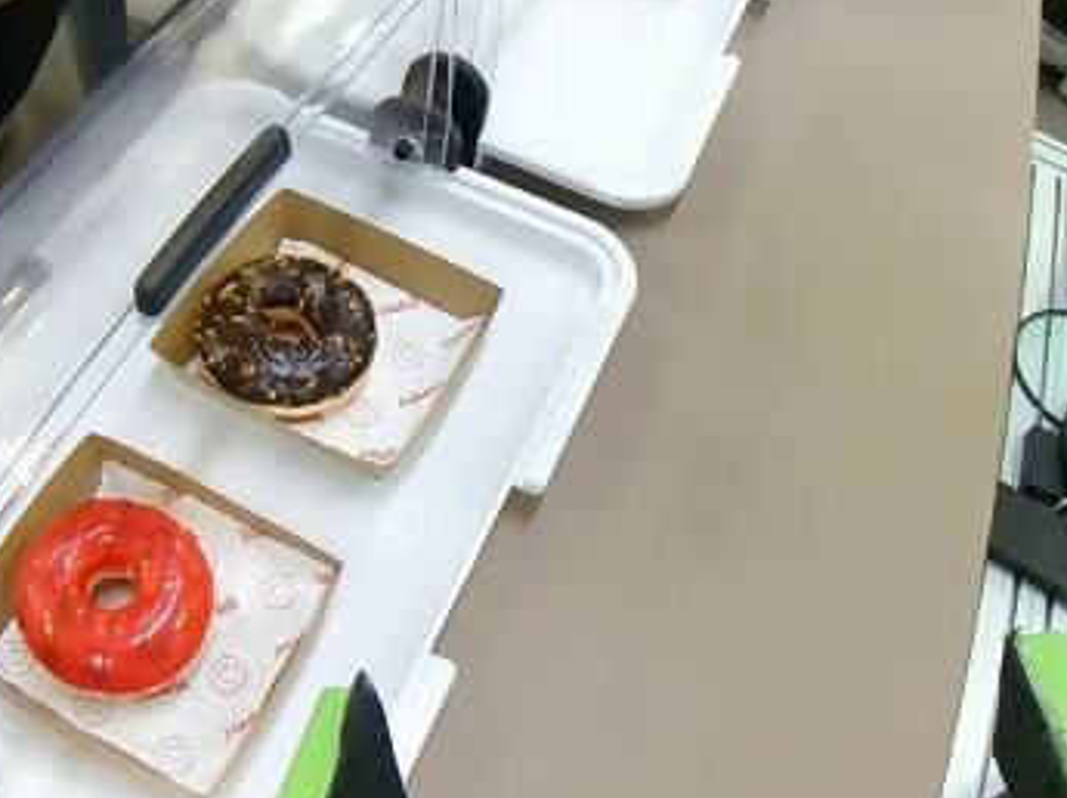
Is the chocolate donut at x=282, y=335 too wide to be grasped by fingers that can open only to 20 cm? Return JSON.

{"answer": false}

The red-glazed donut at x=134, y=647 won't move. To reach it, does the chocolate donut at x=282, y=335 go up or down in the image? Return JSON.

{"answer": "down"}

